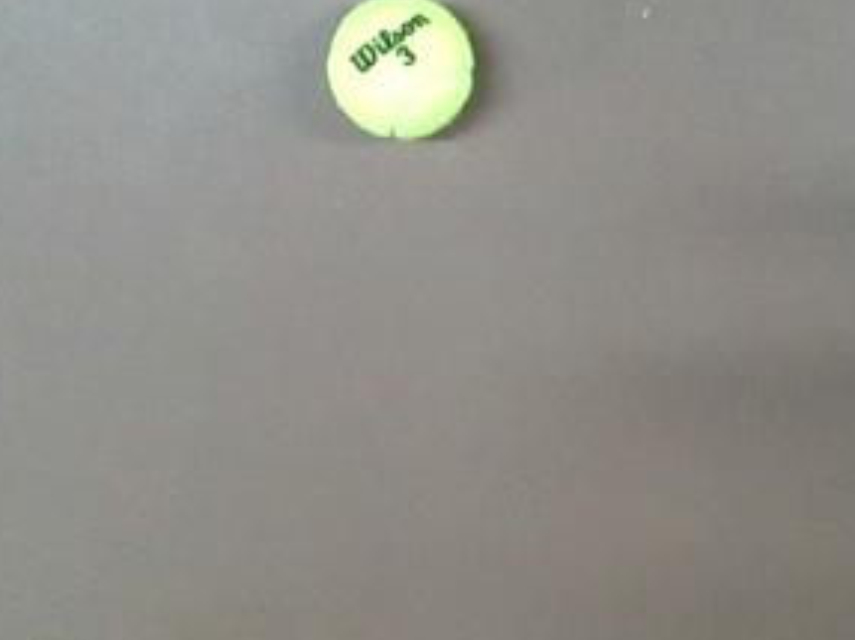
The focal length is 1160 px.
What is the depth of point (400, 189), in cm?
59.8
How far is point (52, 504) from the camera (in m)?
0.633
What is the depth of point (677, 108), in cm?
58.8
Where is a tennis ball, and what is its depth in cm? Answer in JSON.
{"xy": [400, 64], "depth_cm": 52.4}
